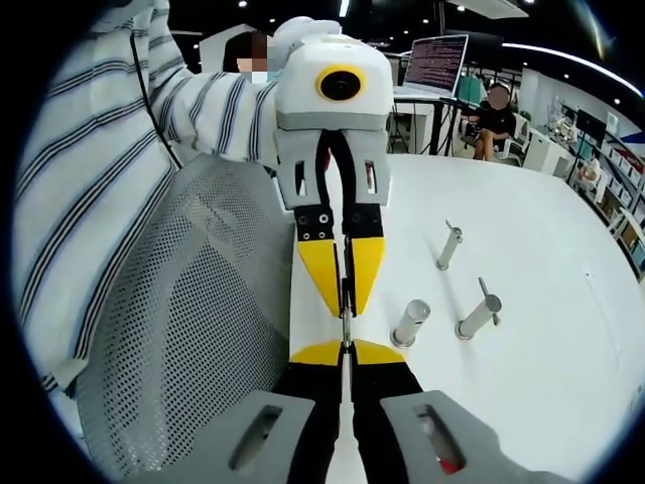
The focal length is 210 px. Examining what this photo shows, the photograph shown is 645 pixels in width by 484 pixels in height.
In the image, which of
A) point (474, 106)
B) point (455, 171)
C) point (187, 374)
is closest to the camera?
point (187, 374)

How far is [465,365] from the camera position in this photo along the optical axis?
16.6 centimetres

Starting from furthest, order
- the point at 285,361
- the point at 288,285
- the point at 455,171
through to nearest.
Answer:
the point at 455,171, the point at 288,285, the point at 285,361

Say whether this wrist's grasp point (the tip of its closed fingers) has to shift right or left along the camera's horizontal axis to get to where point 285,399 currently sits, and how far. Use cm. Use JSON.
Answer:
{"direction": "left", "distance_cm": 1.9}

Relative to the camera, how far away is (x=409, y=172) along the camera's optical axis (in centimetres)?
44.7

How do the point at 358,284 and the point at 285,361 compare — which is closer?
the point at 358,284

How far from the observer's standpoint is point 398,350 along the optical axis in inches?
7.46

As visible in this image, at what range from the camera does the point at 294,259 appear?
28.2cm

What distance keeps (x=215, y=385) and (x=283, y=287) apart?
163 millimetres

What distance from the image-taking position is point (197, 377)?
0.126 m

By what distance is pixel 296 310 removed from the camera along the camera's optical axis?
0.228 m

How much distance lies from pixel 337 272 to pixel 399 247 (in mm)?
190

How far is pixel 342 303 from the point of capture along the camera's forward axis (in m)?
0.124

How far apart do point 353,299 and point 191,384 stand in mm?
153

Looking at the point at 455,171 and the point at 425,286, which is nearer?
the point at 425,286

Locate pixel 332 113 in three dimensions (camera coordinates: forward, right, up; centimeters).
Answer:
(11.8, -0.2, 8.5)

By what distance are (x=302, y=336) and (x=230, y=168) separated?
0.728ft

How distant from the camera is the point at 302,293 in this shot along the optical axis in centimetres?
24.3

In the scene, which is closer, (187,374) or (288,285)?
(187,374)

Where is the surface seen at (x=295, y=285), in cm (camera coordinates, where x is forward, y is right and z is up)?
(25.2, -4.8, -4.7)

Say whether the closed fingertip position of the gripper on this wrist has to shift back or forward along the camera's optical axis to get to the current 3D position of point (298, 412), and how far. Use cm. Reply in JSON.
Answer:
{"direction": "back", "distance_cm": 7.9}

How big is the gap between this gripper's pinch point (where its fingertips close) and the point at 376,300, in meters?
0.114

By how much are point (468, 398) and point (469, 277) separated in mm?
157

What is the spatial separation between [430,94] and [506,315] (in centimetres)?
60.7

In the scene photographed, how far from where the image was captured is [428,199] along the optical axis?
0.371 m

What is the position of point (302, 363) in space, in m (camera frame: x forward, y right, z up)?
(0.079, -0.013, -0.048)

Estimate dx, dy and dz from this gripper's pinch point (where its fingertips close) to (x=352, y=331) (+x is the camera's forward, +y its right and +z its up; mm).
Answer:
(82, 13, -25)
